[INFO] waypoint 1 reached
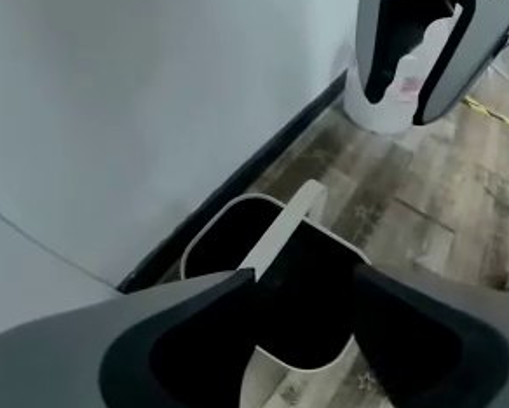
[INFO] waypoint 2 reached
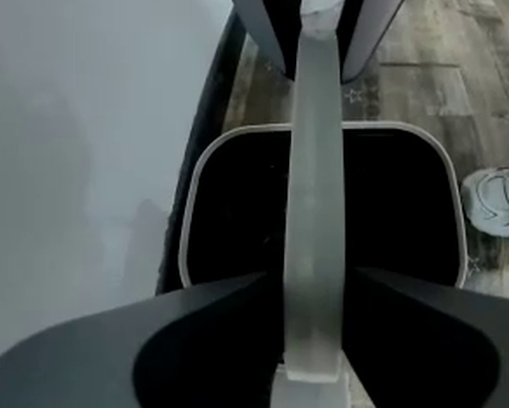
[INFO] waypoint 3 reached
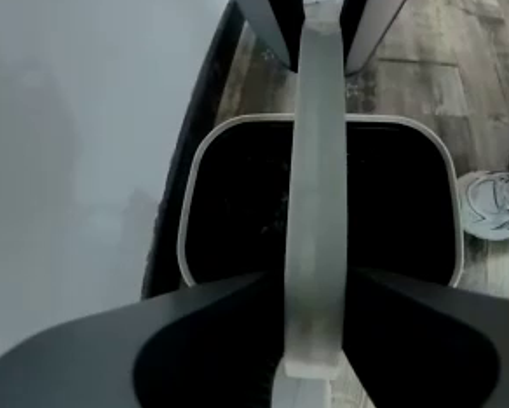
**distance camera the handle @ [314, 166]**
10.7 centimetres

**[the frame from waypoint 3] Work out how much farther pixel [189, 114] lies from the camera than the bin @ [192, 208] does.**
20.3 centimetres

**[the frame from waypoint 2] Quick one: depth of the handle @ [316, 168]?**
10.7 centimetres

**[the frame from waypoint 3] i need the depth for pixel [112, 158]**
32.3 centimetres

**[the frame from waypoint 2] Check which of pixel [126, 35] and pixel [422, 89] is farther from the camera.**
pixel [422, 89]

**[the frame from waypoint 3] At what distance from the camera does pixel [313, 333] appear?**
10.7 centimetres

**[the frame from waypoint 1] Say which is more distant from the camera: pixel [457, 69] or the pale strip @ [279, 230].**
the pale strip @ [279, 230]

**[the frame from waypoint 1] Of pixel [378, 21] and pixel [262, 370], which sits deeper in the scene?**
pixel [262, 370]

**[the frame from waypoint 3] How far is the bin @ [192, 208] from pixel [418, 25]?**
68.9 centimetres

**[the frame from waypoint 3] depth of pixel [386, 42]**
50.0 centimetres

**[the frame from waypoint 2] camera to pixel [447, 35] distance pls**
46.4 centimetres

